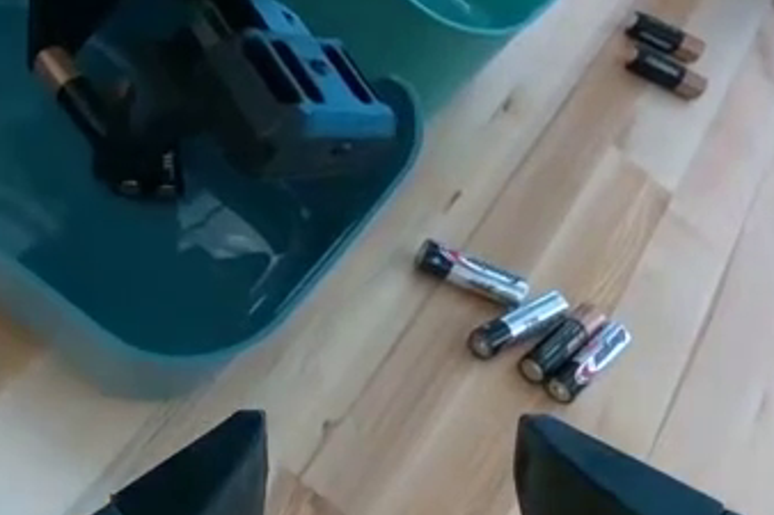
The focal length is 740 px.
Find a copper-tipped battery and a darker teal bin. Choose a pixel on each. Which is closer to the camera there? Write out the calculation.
Copper-tipped battery: pixel (651, 30), depth ≈ 44.5 cm
Darker teal bin: pixel (152, 284), depth ≈ 27.7 cm
Comparison: 27.7 < 44.5
Closer to the camera: darker teal bin
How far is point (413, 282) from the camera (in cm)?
32.2
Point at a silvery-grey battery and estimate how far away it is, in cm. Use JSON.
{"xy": [539, 314], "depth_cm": 32.0}
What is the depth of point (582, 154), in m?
0.393
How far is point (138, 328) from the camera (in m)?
0.268
